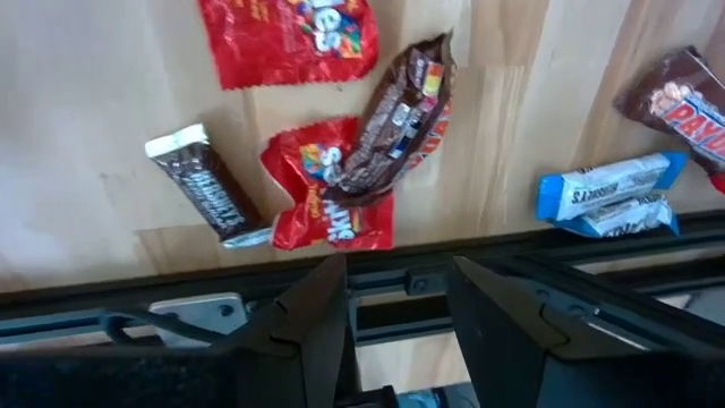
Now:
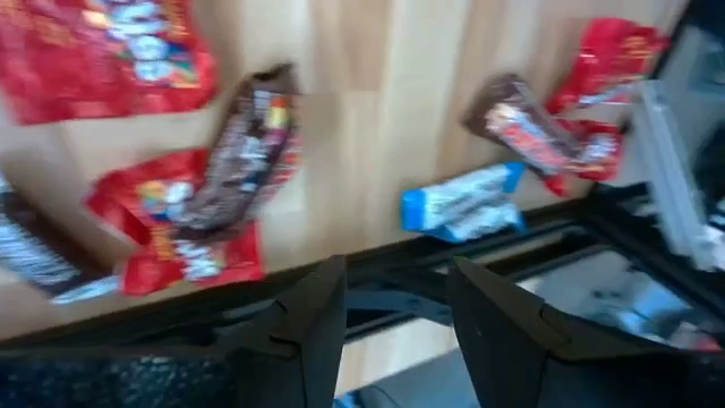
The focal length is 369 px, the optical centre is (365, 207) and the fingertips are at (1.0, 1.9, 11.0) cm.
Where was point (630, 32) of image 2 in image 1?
out of view
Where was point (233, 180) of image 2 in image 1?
[383, 146]
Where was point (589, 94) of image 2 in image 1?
out of view
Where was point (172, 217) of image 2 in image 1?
[326, 177]
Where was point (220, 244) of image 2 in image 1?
[358, 209]
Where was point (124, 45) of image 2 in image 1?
[308, 18]
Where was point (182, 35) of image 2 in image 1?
[355, 8]
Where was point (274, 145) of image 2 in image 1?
[424, 112]
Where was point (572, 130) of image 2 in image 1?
out of view
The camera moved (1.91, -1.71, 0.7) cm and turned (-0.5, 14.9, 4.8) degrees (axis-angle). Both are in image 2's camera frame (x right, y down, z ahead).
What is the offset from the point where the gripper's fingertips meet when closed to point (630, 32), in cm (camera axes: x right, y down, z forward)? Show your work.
Same point in image 1: out of view, so can't triangulate
Estimated depth: about 21.7 cm
Right of the camera: about 15.8 cm
Down from the camera: about -10.5 cm
From the fingertips = (right, down, depth) - fingertips = (15.8, -10.5, 21.7) - (1.0, 1.9, 11.0) = (14.8, -12.4, 10.7) cm
Between the fingers? no
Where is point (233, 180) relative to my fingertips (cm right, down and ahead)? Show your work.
Same point in image 1: (383, 146)
Lens distortion: small
With the camera's turn undone = (383, 146) rotated by (0.5, -14.9, -4.8) degrees = (280, 144)
Shift in x = 280 - 233 = 47 px
Pixels from centre = 280 - 365 = -85 px
Depth = (focal length * move right - pixels from centre * move ahead) / shift = (369 * 1.91 - (-85) * 0.7) / 47 = (704.79 - (-59.5)) / 47 = 764.29 / 47 = 16.3 cm
Right of the camera = (x - centre x) * depth / focal length = (233 - 365) * 16.3 / 369 = -5.8 cm
Down from the camera = (y - centre y) * depth / focal length = (180 - 207) * 16.3 / 369 = -1.2 cm
From the fingertips = (right, down, depth) - fingertips = (-5.8, -1.2, 16.3) - (1.0, 1.9, 11.0) = (-6.8, -3.1, 5.3) cm
Between the fingers? no
